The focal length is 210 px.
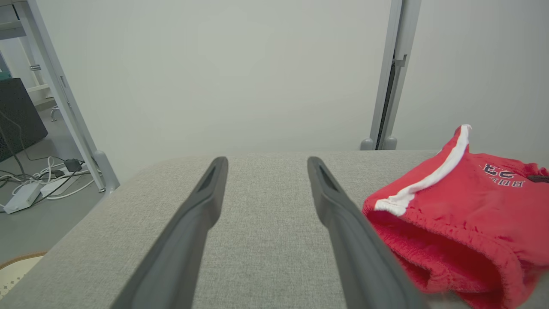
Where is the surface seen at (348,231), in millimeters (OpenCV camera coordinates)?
(25, 22, 69)

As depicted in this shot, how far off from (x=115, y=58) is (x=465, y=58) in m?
1.090

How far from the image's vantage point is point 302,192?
0.297 metres

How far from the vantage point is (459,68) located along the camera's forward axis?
608 mm

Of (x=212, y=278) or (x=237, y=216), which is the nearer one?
(x=212, y=278)

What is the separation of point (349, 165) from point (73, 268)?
15.61 inches

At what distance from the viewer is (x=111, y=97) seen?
28.71 inches

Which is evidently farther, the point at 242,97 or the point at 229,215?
the point at 242,97

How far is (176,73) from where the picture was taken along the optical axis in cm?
67.3

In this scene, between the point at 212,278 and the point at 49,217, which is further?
the point at 49,217

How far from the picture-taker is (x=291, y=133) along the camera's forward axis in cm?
74.3

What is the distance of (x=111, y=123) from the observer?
78.1 cm

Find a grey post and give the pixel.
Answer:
(381, 86)

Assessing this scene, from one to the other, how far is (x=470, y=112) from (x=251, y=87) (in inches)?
28.81

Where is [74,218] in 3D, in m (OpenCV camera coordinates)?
(-0.831, 0.229, 0.836)

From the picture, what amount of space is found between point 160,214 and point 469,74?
2.920ft

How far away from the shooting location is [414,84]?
2.119 ft

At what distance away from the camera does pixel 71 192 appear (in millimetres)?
998
